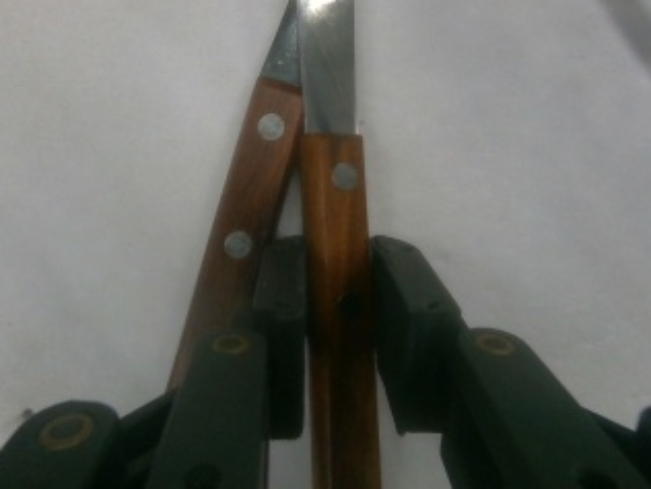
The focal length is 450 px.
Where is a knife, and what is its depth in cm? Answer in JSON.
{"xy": [345, 459], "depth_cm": 8.3}
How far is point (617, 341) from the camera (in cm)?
11.0
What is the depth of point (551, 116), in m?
0.107
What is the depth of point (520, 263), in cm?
10.9
